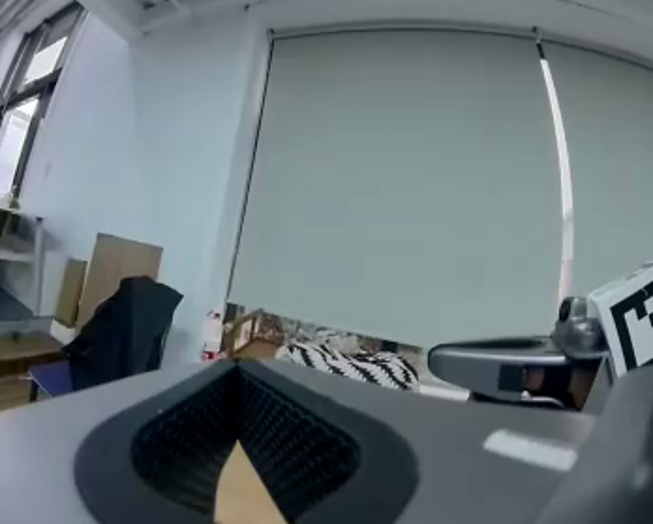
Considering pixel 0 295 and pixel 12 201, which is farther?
pixel 0 295

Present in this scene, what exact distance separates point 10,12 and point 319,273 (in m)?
7.191

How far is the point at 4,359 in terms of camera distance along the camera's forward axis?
86.7cm

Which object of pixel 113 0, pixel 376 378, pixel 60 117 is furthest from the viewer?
pixel 60 117

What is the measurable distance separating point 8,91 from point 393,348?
6784 millimetres

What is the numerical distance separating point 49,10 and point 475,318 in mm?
7075

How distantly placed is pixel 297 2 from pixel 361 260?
164.2cm

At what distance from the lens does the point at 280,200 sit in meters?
1.558

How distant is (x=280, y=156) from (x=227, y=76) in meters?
0.606

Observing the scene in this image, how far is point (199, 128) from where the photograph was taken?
141.2 cm

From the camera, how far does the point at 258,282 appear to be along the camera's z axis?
1563 mm

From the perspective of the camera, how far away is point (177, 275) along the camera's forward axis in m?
1.396

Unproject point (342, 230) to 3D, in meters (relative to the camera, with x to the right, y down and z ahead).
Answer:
(0.086, -0.164, 1.504)

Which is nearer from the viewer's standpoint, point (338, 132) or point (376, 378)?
point (376, 378)

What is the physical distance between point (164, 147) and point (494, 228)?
1.897 m

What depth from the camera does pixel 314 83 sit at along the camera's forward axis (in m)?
1.547

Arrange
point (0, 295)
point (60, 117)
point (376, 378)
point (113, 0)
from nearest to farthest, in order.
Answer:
point (376, 378), point (113, 0), point (0, 295), point (60, 117)

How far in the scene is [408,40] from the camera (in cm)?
146.7

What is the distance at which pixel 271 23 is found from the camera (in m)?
1.499

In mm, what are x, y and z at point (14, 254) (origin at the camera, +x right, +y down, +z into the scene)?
(-1927, 33, 1089)

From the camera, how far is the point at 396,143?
147.2 cm

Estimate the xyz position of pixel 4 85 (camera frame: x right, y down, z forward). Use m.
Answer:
(-5.890, -3.307, 2.396)

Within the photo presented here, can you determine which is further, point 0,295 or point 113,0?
point 0,295
